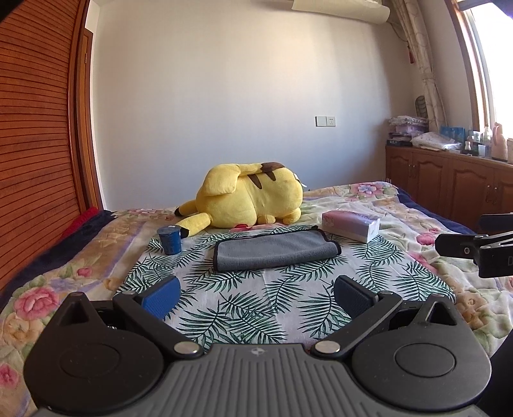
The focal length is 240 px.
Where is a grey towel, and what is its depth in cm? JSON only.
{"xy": [280, 249], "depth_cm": 57.4}
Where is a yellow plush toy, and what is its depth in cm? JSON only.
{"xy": [250, 194], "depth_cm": 82.3}
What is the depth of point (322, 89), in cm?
166.8
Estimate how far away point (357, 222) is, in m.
0.60
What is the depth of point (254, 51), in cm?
152.9
